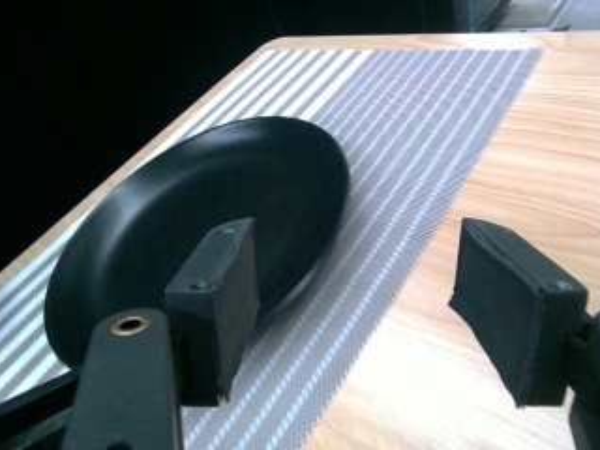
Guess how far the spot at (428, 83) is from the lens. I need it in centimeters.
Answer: around 31.5 centimeters
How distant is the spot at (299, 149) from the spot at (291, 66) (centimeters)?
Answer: around 17.5 centimeters
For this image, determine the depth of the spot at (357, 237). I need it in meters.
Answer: around 0.239 meters
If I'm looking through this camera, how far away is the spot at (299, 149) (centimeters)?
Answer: around 29.0 centimeters
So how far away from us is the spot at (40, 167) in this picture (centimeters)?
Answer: around 59.7 centimeters
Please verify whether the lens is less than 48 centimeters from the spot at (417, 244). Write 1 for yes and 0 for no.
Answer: 1
